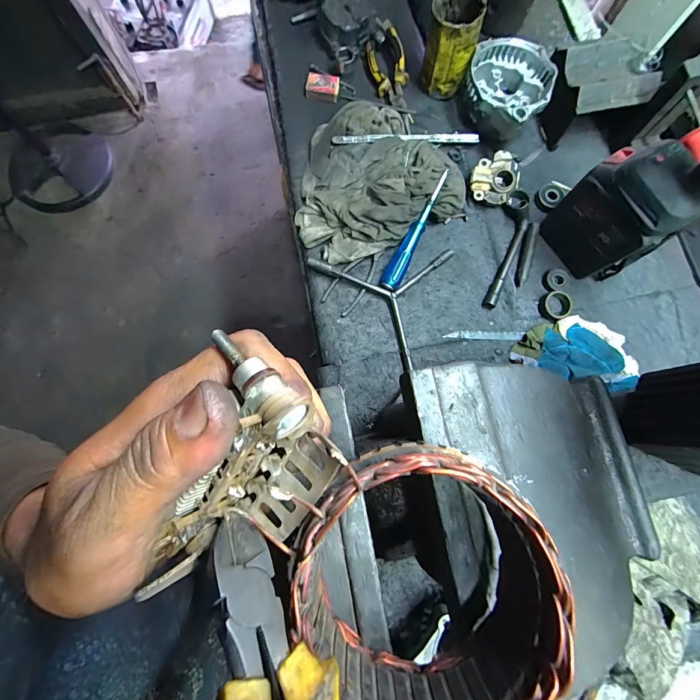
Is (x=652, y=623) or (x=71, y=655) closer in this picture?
(x=71, y=655)

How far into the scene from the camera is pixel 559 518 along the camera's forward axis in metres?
0.208

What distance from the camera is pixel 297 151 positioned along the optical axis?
1.831 feet

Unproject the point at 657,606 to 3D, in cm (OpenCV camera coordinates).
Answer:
(32.0, 26.7, 35.5)

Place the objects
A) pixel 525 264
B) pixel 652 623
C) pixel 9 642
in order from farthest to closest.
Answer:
pixel 525 264
pixel 652 623
pixel 9 642

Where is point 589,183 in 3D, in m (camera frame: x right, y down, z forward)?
(0.294, -0.204, 0.418)

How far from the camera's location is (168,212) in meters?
1.529

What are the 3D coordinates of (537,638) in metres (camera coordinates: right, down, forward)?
(0.077, 0.119, 0.141)

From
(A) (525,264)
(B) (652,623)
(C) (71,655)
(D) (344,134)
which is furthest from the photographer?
(D) (344,134)

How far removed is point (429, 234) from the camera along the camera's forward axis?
1.756ft

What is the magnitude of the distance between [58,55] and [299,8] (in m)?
1.254

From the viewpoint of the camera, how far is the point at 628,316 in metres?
0.511

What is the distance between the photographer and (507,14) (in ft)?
1.850

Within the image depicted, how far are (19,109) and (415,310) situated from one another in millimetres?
1978

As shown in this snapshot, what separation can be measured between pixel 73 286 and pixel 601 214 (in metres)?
1.815

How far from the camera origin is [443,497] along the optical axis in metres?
0.196

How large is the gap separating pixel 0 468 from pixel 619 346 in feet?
2.210

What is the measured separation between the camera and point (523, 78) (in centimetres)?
53.6

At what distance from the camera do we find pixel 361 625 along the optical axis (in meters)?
0.180

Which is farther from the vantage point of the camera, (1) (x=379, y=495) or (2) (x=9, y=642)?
(1) (x=379, y=495)

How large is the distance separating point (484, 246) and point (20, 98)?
195.0 centimetres

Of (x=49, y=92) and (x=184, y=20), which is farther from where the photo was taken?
(x=184, y=20)

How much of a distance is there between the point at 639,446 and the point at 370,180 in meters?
0.483
